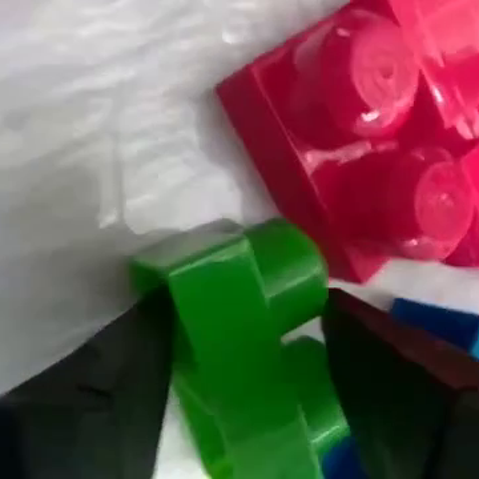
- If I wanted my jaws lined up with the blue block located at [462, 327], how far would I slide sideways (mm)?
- right: 61 mm
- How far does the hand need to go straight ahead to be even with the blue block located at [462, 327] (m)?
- 0.006 m
